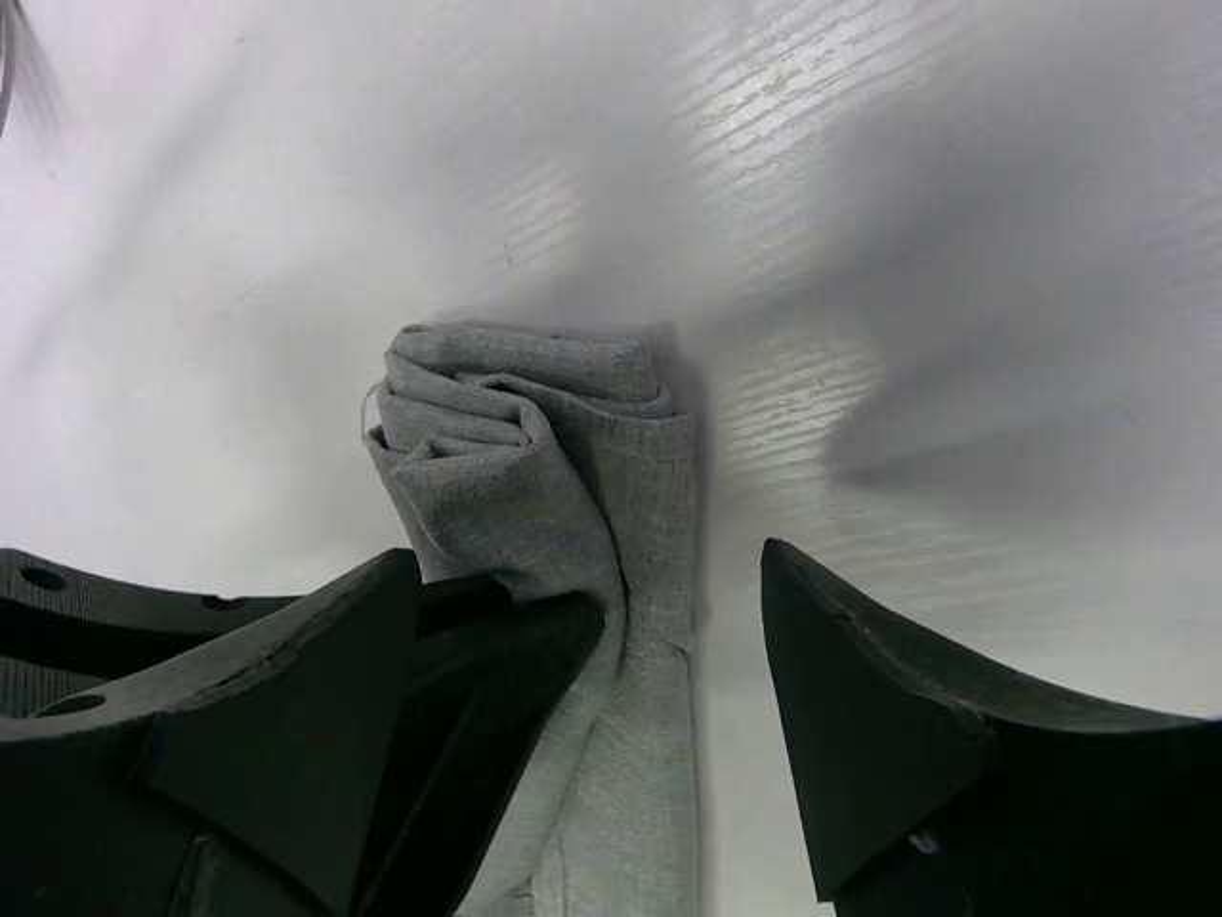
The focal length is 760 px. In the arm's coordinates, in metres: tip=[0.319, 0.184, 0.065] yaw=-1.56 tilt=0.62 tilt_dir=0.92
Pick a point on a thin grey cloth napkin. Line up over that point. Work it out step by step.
Thin grey cloth napkin: pixel (575, 480)
Where the gripper would land: (661, 485)
Error right in the picture ≈ -0.019 m
Error up in the picture ≈ 0.000 m
Picture right, in the arm's axes = (cos(yaw), sin(yaw)) = (cos(-1.56), sin(-1.56)) = (0.011, -1.000)
Picture up, in the arm's axes = (-sin(yaw), cos(yaw)) = (1.000, 0.011)
Move = error right × picture right + error up × picture up = -0.019 × (0.011, -1.000) + 0.000 × (1.000, 0.011) = (0.000, 0.019) m
Target = tip + move = (0.319, 0.184) + (0.000, 0.019) = (0.319, 0.203) m
Distance to move = √(0.000² + 0.019²) = 0.019 m
Lined up before moving (within 0.02 m)? 0.019 < 0.02, so yes
